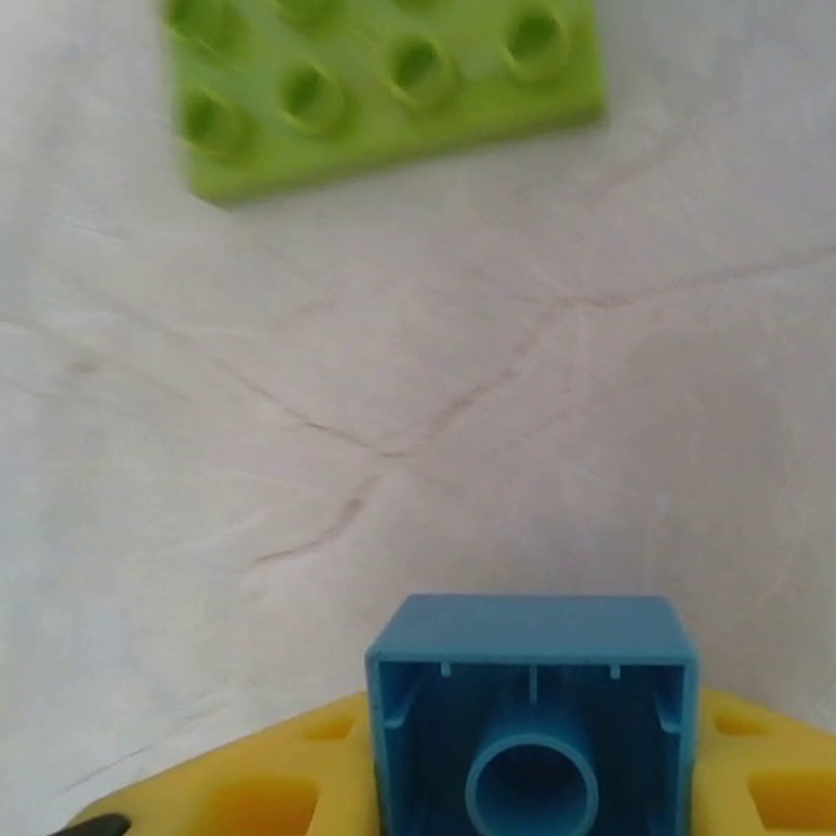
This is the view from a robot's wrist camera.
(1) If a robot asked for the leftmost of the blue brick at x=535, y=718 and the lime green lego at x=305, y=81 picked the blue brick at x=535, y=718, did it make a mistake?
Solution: yes
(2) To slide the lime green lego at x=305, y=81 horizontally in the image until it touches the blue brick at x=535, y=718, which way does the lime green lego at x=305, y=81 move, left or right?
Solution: right
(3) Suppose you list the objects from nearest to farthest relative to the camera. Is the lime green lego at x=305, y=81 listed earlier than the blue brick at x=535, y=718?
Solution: no
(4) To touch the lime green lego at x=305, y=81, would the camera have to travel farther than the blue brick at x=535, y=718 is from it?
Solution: yes
